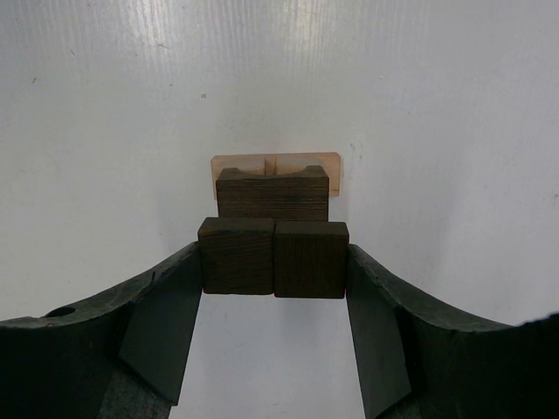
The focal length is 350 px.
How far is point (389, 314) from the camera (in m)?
0.080
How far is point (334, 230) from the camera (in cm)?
13.4
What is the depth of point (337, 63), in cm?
22.8
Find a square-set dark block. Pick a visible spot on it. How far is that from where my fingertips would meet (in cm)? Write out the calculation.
Where the fingertips would meet: pixel (274, 250), depth ≈ 14.9 cm
Square-set dark block: pixel (309, 248), depth ≈ 13.3 cm
Ahead = object depth − fingertip depth = 13.3 − 14.9 = -1.6 cm
Right of the fingertips ≈ 1.4 cm
Down from the fingertips ≈ -0.3 cm
Distance = √(ahead² + right² + down²) = √((-1.6)² + 1.4² + (-0.3)²) = 2.1 cm
